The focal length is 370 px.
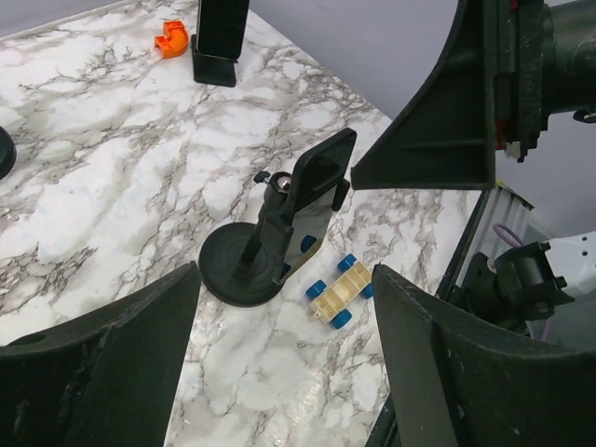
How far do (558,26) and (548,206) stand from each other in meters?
0.643

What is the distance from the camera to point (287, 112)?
0.630 m

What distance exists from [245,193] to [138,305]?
42.8 centimetres

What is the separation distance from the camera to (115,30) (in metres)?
0.587

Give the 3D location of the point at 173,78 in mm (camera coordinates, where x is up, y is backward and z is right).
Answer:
(238, -579, -203)

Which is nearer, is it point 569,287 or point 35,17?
point 569,287

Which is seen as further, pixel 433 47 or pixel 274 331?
pixel 433 47

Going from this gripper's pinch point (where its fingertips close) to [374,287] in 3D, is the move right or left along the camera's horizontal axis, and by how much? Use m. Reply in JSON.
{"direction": "right", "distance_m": 0.036}

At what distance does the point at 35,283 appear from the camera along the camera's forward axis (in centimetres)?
37.3

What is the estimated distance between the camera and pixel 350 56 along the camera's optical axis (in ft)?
2.376

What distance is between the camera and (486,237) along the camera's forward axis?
2.132 feet

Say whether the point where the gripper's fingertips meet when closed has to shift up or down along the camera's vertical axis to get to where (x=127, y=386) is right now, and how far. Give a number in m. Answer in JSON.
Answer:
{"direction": "down", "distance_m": 0.020}

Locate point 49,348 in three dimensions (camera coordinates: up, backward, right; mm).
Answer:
(-22, -67, -47)

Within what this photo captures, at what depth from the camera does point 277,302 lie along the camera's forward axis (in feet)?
1.492

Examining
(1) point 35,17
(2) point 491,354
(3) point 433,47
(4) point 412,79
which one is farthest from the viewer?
(4) point 412,79

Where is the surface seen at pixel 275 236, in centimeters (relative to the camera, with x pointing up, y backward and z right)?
(-0.6, -29.4, -2.0)

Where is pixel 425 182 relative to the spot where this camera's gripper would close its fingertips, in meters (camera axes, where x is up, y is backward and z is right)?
(0.044, -0.055, 0.076)

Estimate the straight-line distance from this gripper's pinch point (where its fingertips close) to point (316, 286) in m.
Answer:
0.309

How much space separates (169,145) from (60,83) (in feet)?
0.563

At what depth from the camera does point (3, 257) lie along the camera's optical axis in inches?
14.74

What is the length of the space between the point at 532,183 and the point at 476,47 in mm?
651

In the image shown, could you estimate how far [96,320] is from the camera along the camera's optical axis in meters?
0.088

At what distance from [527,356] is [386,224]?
536 millimetres

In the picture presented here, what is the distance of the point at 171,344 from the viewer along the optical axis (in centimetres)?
11.8

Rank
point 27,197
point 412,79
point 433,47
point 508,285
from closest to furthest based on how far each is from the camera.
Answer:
1. point 27,197
2. point 508,285
3. point 433,47
4. point 412,79

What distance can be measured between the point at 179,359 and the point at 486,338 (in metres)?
0.098

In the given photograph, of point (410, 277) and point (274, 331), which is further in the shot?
point (410, 277)
